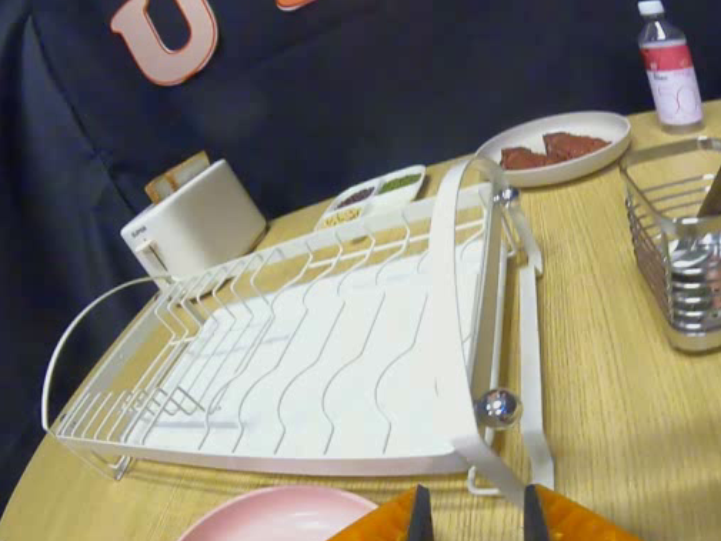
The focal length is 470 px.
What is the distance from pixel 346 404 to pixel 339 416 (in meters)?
0.011

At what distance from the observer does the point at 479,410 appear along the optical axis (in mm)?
143

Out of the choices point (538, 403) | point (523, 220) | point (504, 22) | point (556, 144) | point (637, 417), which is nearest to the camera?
point (637, 417)

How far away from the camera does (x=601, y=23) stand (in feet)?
1.655

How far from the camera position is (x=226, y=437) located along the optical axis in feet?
1.048

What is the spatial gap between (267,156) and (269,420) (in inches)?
25.60

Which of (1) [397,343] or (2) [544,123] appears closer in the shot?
(1) [397,343]

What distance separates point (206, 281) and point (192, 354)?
87mm

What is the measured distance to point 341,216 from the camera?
0.611 metres

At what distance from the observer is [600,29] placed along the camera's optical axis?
511mm

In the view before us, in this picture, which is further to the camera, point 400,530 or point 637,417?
point 637,417

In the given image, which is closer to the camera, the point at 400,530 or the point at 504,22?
the point at 400,530

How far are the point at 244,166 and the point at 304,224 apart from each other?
0.267 meters

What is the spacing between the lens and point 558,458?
0.617ft

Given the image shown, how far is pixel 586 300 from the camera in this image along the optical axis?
0.905ft

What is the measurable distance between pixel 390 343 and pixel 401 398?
6.2 centimetres

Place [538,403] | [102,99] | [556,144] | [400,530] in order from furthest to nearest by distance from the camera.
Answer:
[102,99]
[556,144]
[538,403]
[400,530]

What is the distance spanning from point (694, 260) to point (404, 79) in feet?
1.968

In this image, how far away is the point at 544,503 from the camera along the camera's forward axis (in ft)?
0.366

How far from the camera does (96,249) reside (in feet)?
3.102

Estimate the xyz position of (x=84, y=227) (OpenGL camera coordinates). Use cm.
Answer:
(-63.7, 12.1, -92.7)

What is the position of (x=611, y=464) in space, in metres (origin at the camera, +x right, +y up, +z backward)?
(0.108, -0.100, -0.169)

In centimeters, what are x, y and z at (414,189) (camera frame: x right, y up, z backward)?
(6.5, 11.7, -57.5)
